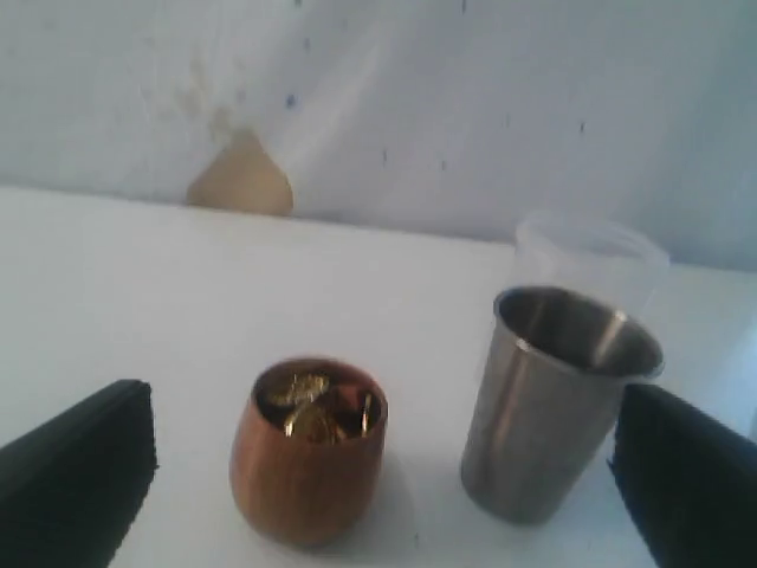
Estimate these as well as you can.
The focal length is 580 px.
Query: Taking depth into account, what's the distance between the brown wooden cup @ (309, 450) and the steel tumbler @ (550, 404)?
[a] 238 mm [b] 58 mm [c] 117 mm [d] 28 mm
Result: [c]
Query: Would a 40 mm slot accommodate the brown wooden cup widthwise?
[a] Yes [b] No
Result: [b]
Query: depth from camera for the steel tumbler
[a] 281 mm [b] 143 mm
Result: [a]
